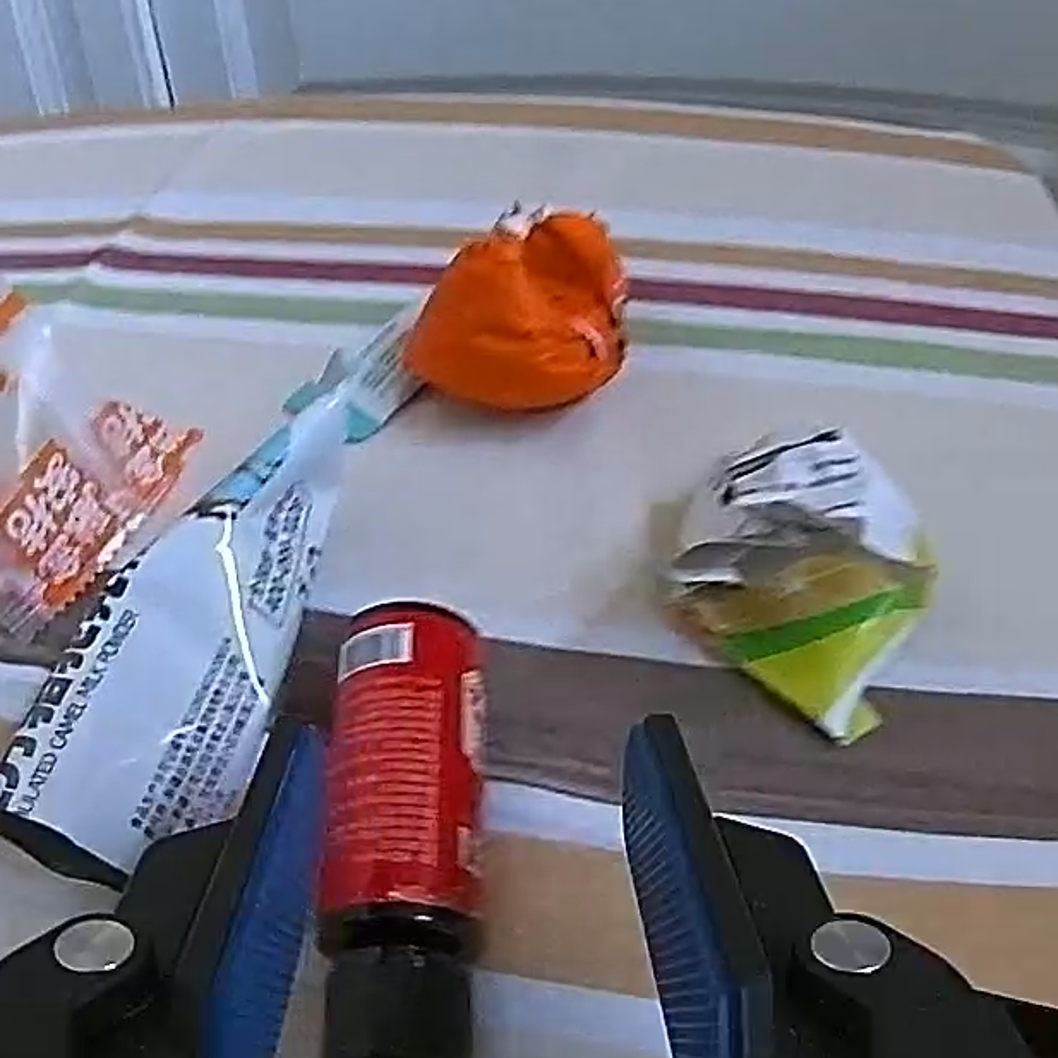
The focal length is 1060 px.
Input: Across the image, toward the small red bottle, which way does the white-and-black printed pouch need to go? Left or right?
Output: right
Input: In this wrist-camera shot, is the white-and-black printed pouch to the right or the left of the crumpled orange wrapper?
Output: left
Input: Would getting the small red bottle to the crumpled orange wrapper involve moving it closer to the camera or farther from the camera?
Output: farther
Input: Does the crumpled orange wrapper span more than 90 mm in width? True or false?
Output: false
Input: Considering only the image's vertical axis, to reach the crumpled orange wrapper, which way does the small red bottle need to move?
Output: up
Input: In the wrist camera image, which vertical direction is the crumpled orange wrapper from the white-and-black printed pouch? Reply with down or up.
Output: up
